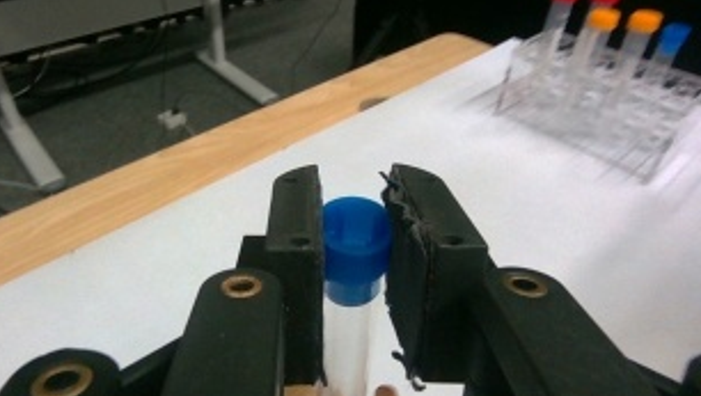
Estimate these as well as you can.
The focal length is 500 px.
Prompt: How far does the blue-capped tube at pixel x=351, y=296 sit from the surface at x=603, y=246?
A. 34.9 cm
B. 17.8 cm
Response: A. 34.9 cm

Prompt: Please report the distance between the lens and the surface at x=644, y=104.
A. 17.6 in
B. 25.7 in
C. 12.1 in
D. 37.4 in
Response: A. 17.6 in

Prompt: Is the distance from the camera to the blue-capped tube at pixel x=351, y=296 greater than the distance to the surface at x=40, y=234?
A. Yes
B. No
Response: B. No

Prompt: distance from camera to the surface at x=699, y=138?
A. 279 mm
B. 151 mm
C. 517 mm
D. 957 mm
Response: C. 517 mm

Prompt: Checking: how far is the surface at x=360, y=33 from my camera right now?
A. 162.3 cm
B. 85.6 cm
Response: A. 162.3 cm

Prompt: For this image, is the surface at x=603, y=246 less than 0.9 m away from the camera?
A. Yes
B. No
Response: A. Yes

